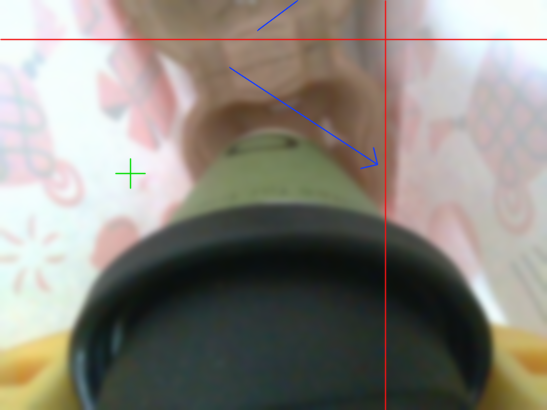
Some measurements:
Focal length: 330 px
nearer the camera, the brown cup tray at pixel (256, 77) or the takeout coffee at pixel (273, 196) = takeout coffee
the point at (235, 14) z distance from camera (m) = 0.128
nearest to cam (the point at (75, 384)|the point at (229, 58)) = point at (75, 384)
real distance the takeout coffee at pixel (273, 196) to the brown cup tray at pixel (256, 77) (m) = 0.086
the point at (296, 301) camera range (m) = 0.054
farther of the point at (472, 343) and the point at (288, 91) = point at (288, 91)
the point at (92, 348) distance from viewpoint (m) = 0.065
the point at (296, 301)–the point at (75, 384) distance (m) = 0.045
